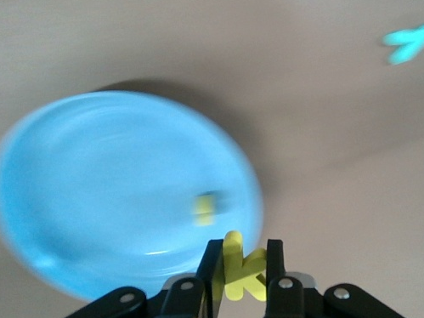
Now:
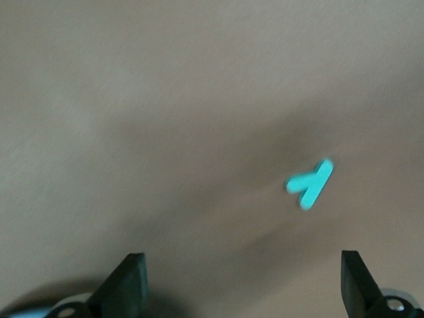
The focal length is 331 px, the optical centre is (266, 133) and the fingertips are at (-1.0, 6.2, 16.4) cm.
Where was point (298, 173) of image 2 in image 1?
[400, 30]
